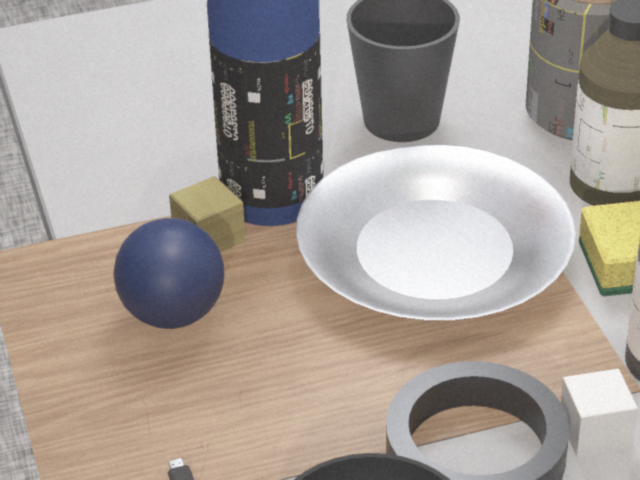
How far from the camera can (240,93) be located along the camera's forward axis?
1.061 meters

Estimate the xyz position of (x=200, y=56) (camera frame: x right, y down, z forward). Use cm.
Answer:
(-8.9, -13.7, 128.4)

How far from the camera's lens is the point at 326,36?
1.301 m

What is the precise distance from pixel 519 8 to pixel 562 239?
0.306m

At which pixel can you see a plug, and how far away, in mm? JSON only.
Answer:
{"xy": [179, 470], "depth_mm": 950}

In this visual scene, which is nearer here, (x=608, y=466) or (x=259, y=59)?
(x=608, y=466)

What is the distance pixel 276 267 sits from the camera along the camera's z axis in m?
1.092

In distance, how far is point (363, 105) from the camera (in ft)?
3.913

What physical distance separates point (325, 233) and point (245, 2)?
161 millimetres

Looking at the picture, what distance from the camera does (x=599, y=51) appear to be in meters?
1.082

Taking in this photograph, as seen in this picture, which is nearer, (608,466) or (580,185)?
(608,466)

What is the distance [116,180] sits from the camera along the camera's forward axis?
1167 millimetres

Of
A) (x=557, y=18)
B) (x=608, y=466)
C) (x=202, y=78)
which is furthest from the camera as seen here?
(x=202, y=78)

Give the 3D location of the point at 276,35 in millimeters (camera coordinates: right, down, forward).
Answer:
(-26, -123, 1032)

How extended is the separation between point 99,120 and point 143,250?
23.7cm

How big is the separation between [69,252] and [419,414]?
27.0 cm

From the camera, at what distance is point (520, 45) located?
1.286 meters

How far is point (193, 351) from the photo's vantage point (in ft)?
3.388

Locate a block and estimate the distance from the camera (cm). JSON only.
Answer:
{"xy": [599, 413], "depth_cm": 94.2}
